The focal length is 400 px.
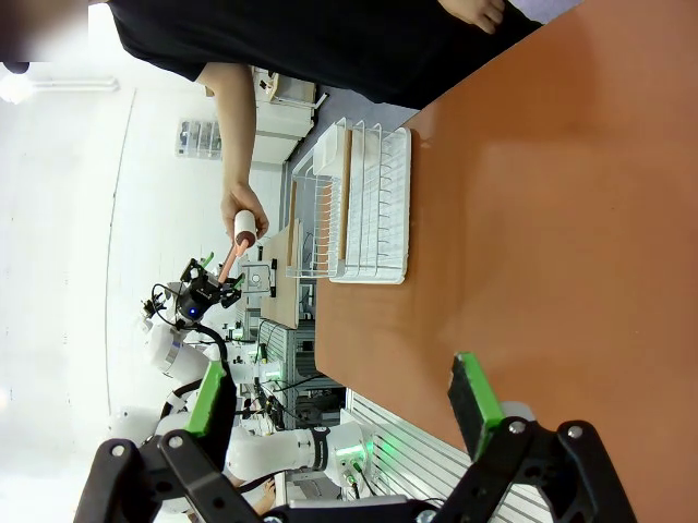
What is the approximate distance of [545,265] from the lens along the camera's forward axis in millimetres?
443

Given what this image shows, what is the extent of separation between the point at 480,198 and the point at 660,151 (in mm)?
302

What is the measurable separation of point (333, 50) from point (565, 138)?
0.438m

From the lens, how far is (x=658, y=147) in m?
0.295

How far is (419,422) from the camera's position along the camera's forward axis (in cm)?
67.4

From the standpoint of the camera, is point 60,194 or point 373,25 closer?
point 373,25

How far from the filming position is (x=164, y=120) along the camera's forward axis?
317.4 centimetres

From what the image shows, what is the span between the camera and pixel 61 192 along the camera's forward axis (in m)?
2.738

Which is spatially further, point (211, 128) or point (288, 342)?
point (211, 128)

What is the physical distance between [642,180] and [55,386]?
3.767 m

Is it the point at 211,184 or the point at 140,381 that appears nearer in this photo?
the point at 140,381

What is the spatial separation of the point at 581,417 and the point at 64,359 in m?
3.558

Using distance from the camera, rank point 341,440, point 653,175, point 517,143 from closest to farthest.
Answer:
point 653,175 → point 517,143 → point 341,440

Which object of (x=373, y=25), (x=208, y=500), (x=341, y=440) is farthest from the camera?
(x=341, y=440)

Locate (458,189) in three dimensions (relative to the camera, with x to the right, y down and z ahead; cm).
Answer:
(18.0, -13.3, 62.8)

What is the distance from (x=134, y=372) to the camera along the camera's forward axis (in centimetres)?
292.1

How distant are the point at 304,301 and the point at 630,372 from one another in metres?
1.733

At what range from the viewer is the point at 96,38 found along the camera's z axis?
2.449 meters

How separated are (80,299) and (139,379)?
0.849 m

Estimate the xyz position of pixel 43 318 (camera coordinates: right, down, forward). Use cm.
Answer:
(-258.6, 41.8, 260.1)

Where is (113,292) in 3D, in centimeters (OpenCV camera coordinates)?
(-197.9, 19.6, 290.9)

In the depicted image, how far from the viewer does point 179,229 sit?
3189 millimetres

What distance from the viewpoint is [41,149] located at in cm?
265.9
